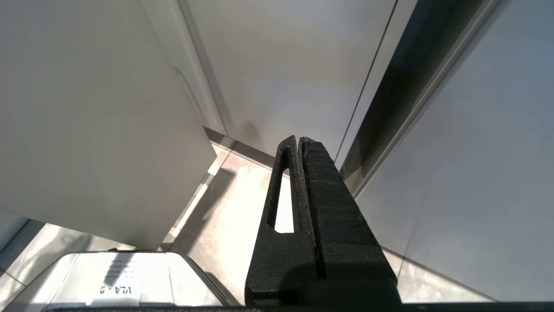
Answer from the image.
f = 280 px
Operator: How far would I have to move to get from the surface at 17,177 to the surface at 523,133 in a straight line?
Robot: 51.7 centimeters.
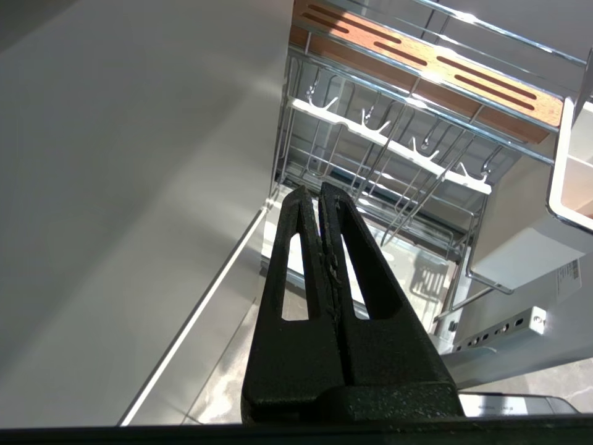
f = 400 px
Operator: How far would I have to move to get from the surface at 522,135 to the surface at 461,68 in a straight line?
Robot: 9.9 centimeters.
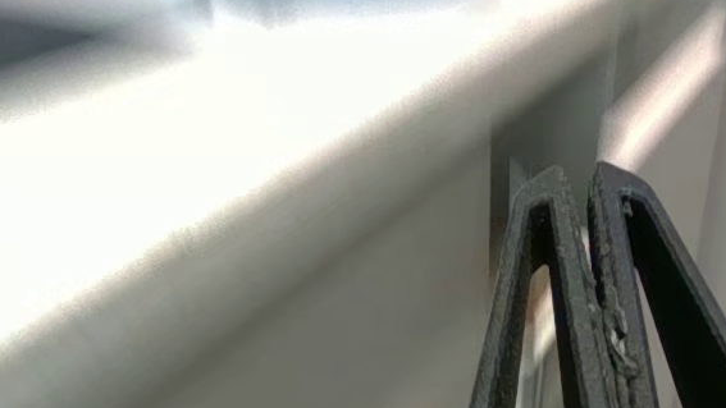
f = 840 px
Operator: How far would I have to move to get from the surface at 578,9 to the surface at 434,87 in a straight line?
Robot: 15.4 centimeters.
